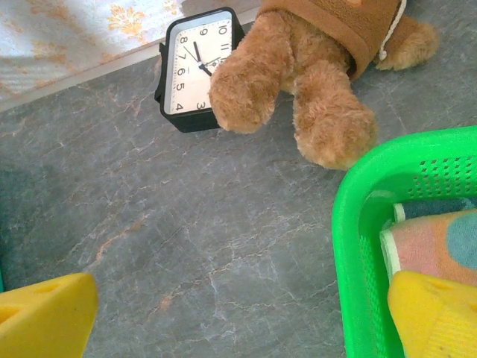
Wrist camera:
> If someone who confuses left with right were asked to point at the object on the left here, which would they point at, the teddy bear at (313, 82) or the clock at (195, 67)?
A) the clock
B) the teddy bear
B
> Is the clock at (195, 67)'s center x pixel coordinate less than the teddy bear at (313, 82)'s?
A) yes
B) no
A
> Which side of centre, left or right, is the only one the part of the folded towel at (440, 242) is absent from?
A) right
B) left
B
